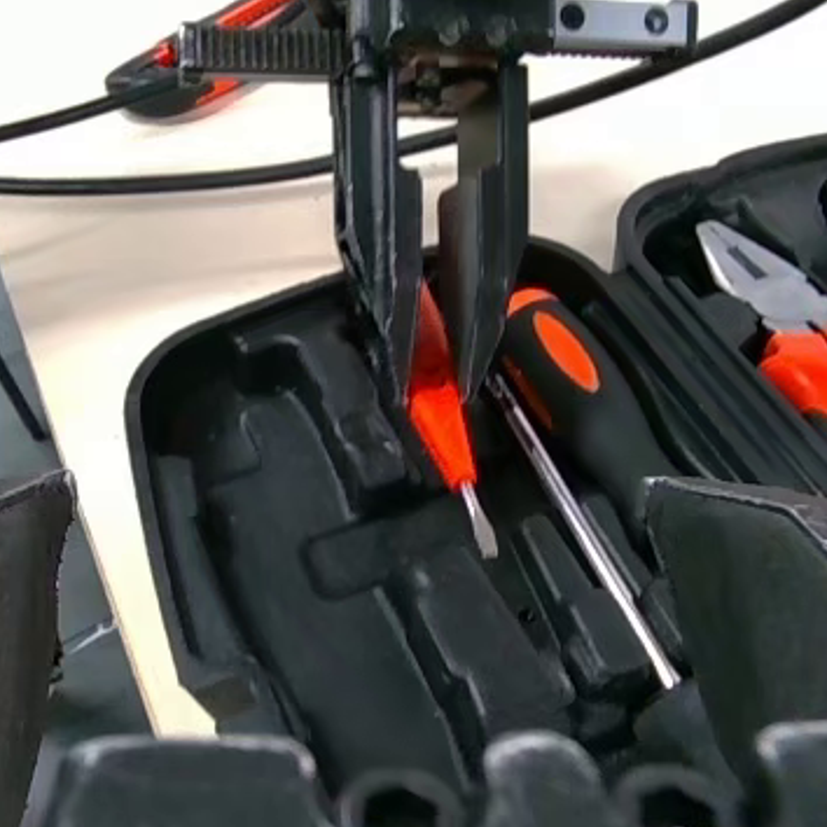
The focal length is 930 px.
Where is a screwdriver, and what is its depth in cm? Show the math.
Position in the image: (571, 384)
Opposite edges: (558, 436), (627, 385)
Span in pixels = sqrt((627 - 558)**2 + (436 - 385)**2) = 86 px
Physical span ~ 2.3 cm
Distance from the camera = focal length * physical span / span in pixels = 930 * 2.3 / 86 = 24.9 cm
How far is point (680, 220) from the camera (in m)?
0.276
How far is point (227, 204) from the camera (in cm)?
34.6
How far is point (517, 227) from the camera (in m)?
0.228
